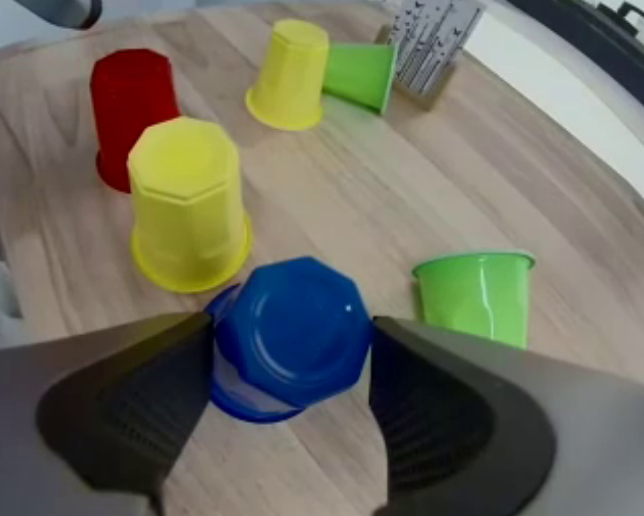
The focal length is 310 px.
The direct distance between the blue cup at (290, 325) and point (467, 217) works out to 21.7 cm.
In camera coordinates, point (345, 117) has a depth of 27.5 cm.
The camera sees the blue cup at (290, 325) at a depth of 10.1 cm.
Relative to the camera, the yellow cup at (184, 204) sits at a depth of 11.2 cm.
